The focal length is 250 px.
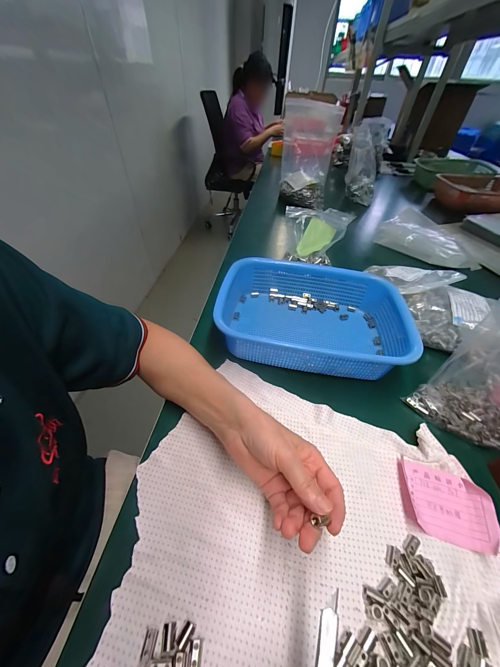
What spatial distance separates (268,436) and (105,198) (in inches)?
105.67

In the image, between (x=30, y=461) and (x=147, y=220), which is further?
(x=147, y=220)

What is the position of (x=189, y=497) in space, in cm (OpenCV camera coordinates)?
(-6.2, 16.8, 25.8)

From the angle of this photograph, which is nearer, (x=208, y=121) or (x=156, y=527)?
(x=156, y=527)

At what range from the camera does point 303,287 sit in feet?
1.578

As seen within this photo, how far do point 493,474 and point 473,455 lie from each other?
26 millimetres

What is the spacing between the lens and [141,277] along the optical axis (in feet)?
8.357

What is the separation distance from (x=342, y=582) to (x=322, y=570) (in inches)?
0.72

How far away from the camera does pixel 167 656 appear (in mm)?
184

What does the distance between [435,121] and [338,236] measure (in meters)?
1.543

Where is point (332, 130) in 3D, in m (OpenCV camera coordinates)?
(0.724, -1.775, 2.204)

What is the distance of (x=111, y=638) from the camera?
0.629 ft

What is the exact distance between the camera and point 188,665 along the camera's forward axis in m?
0.183

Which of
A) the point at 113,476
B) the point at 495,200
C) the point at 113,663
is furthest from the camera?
the point at 495,200

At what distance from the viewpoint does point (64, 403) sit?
26.5 centimetres

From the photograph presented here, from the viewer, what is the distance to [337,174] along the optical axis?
51.84 inches

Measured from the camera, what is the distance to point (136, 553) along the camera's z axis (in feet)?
0.737

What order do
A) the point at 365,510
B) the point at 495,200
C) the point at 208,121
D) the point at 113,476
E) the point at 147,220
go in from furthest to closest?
the point at 147,220, the point at 208,121, the point at 495,200, the point at 113,476, the point at 365,510

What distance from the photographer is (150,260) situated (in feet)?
8.188

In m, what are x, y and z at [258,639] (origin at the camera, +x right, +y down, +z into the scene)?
(0.007, 0.239, 0.197)

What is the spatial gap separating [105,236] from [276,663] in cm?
280.5

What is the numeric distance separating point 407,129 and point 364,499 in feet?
7.213
